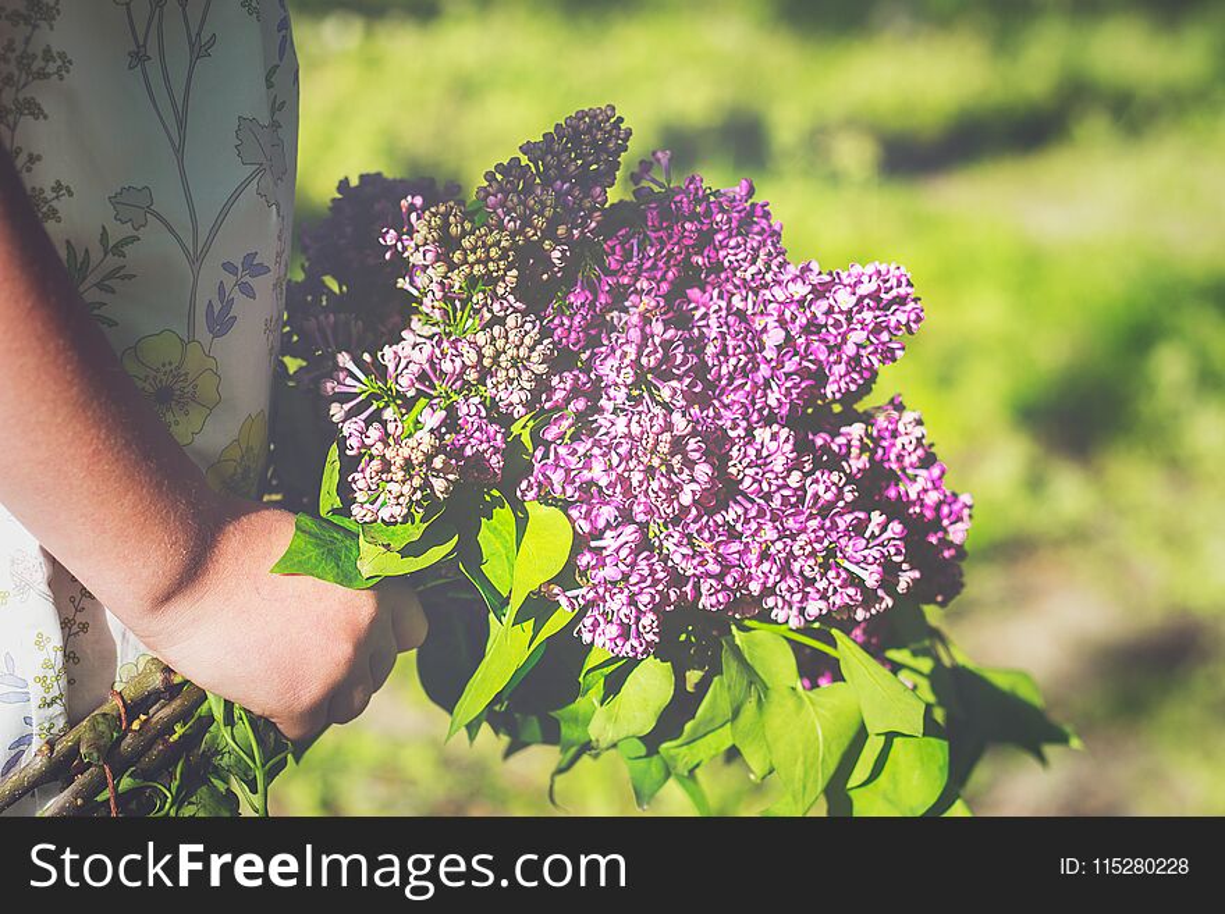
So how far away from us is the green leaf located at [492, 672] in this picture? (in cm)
95.0 centimeters
